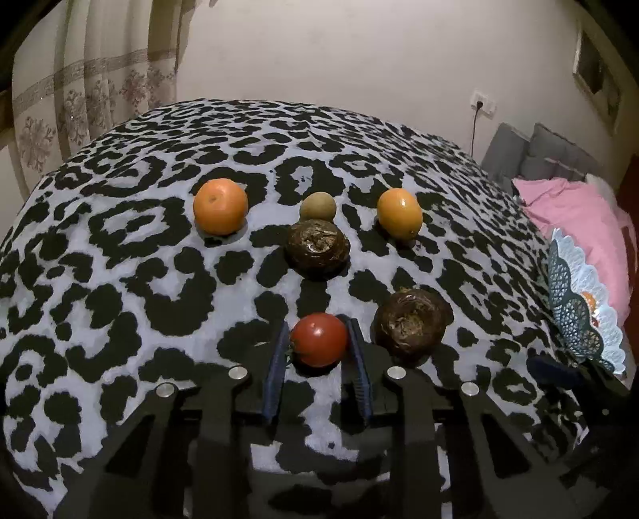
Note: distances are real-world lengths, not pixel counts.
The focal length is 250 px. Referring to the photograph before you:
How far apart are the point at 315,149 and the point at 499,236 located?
253 millimetres

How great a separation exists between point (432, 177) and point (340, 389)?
0.968ft

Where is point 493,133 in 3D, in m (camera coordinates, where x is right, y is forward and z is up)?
(1.029, 1.003, 0.759)

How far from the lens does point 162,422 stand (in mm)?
49

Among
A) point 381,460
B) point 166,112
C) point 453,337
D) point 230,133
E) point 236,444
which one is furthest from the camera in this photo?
point 166,112

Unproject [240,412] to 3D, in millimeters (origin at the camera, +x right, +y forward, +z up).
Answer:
(-23, 63, -46)

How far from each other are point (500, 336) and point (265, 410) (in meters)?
0.183

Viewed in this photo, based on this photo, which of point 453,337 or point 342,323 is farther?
point 453,337

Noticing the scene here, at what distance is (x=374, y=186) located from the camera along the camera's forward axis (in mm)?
243

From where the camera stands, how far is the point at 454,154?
16.67 inches

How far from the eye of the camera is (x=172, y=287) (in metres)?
0.129

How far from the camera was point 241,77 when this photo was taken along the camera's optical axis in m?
0.831

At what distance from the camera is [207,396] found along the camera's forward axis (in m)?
0.063

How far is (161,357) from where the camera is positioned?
0.101 meters

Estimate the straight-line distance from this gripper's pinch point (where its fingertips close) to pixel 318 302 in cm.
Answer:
1.9

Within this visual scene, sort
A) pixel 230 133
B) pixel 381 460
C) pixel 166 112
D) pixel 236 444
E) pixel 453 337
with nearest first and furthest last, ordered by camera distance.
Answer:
1. pixel 236 444
2. pixel 381 460
3. pixel 453 337
4. pixel 230 133
5. pixel 166 112

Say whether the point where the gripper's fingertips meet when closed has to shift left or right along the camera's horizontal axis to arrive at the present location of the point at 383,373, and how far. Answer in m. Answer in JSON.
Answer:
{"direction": "right", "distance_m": 0.024}

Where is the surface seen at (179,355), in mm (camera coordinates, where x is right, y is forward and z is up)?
(-70, 105, -47)

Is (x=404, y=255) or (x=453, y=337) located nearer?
(x=453, y=337)

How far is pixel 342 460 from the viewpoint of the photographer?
0.286 feet

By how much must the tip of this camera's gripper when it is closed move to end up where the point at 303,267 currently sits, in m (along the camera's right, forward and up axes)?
(-0.008, 0.022, 0.032)

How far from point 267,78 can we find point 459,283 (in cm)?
112.7

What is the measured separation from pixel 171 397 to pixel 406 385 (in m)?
0.077

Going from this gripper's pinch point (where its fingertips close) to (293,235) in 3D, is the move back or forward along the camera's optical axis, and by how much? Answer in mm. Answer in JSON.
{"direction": "forward", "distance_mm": 24}

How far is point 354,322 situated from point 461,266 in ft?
0.446

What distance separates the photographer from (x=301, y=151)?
0.830ft

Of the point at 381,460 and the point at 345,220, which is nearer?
the point at 381,460
